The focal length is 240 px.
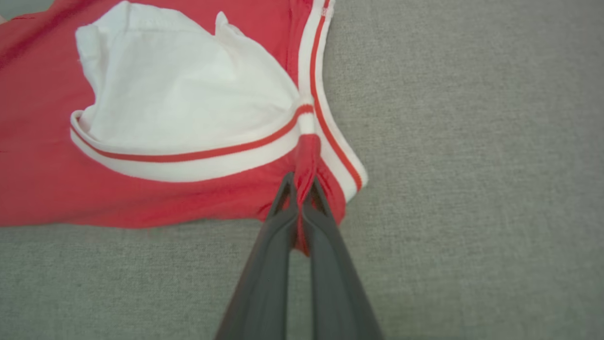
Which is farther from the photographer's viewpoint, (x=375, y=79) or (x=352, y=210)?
(x=375, y=79)

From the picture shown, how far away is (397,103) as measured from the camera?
147 millimetres

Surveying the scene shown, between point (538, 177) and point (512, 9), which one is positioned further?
point (512, 9)

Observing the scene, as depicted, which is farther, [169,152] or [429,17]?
[429,17]

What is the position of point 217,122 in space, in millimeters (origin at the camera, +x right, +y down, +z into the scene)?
(-52, -30, 147)

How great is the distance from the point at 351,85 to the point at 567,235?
0.144 meters

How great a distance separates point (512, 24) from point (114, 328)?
0.322 m

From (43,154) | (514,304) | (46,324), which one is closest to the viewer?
(514,304)

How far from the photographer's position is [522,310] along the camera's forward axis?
0.359 ft

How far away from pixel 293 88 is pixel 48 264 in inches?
7.43

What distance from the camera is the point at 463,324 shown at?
11.1 centimetres

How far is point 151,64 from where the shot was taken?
0.511ft

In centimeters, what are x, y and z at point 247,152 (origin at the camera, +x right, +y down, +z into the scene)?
(-3.2, -1.0, 13.9)

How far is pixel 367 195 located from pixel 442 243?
0.146ft

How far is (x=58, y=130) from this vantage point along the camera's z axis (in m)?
0.165

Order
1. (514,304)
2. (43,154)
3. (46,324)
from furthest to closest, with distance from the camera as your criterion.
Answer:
(43,154) → (46,324) → (514,304)

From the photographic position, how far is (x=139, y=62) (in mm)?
155

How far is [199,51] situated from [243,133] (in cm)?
7.0

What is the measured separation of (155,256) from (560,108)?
10.16 inches

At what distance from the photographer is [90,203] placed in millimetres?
145

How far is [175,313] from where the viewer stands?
0.412 feet

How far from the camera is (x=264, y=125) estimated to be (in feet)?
0.465

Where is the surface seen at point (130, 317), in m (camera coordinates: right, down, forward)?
(-0.095, 0.082, 0.128)
